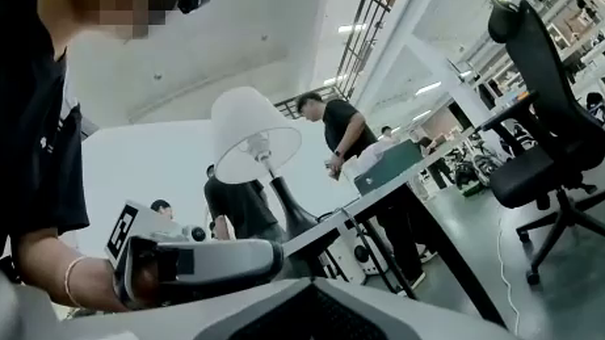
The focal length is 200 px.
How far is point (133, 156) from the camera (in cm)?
211.3
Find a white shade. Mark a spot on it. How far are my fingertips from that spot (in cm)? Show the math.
Where the fingertips would meet: pixel (305, 274), depth ~ 10.7 cm
White shade: pixel (248, 126), depth ~ 35.7 cm
Forward = object depth - fingertip depth = 35.7 - 10.7 = 25.0 cm
Right of the fingertips ~ -12.2 cm
Down from the fingertips ~ -15.6 cm
Total distance = sqrt(forward**2 + right**2 + down**2) = sqrt(25.0**2 + (-12.2)**2 + (-15.6)**2) = 31.9 cm
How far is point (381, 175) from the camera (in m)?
0.598
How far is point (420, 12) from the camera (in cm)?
206.9
